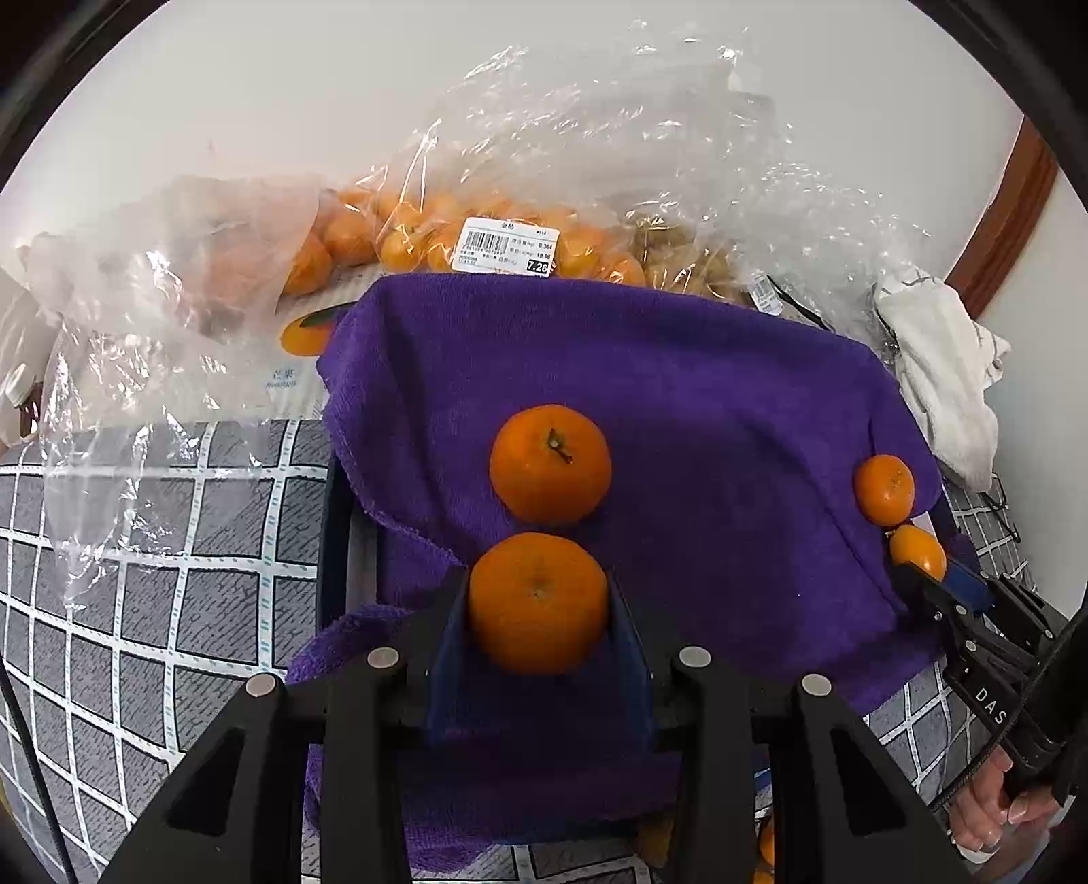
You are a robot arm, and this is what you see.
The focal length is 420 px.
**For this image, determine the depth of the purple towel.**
approx. 19.4 cm

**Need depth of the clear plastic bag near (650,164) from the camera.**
approx. 22.8 cm

